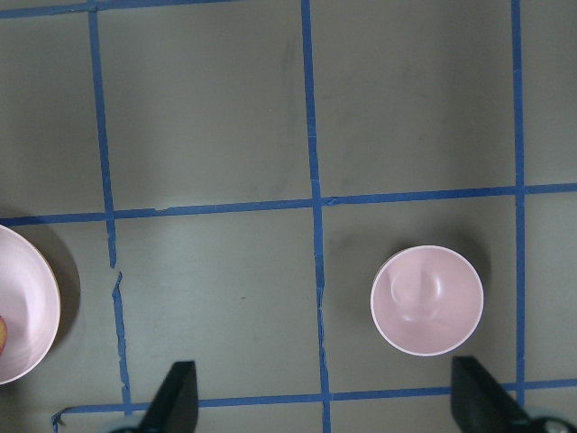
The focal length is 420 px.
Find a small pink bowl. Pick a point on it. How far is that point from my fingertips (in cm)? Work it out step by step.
Where the fingertips would meet: pixel (321, 368), depth ≈ 16.0 cm
Small pink bowl: pixel (427, 289), depth ≈ 49.5 cm
Forward = object depth - fingertip depth = 49.5 - 16.0 = 33.5 cm
Right of the fingertips ≈ 15.1 cm
Down from the fingertips ≈ 2.7 cm
Straight-line distance = √(forward² + right² + down²) = √(33.5² + 15.1² + 2.7²) = 36.8 cm
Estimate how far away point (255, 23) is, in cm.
47.1
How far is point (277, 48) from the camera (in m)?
0.474
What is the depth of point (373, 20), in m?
0.470
